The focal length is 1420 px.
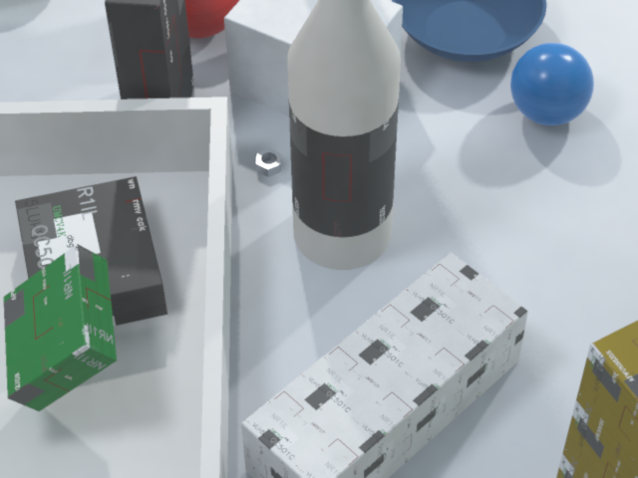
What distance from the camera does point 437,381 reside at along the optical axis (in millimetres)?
939

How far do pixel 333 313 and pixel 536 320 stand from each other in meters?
0.150

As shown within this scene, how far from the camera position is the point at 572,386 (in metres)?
1.012

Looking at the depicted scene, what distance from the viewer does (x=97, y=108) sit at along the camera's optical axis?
1081mm

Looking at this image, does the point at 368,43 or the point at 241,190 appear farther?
the point at 241,190

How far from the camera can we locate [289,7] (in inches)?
44.65

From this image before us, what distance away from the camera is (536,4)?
47.87 inches

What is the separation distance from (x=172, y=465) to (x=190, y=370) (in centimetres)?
7.7

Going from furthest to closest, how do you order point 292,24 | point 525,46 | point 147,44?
point 525,46 → point 292,24 → point 147,44

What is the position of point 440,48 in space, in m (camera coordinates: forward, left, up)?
(1.172, -0.100, 0.157)

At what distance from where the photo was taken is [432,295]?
983mm

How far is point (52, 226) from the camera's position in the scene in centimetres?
105.3

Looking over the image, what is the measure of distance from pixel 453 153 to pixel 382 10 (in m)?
0.128

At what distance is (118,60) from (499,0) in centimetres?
36.5

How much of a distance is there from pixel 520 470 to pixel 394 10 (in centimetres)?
38.4

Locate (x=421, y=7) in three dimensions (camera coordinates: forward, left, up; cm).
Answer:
(124.1, -8.9, 20.2)

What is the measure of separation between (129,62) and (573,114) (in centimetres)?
35.3

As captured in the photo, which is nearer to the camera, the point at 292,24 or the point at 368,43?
the point at 368,43

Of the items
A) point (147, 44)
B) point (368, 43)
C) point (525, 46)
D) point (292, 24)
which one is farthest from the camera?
point (525, 46)

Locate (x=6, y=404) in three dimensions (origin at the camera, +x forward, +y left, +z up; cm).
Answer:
(100.3, 22.0, -11.7)

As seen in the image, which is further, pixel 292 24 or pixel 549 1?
pixel 549 1

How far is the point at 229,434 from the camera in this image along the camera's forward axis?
3.247 ft

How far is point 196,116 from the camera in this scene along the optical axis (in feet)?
3.561
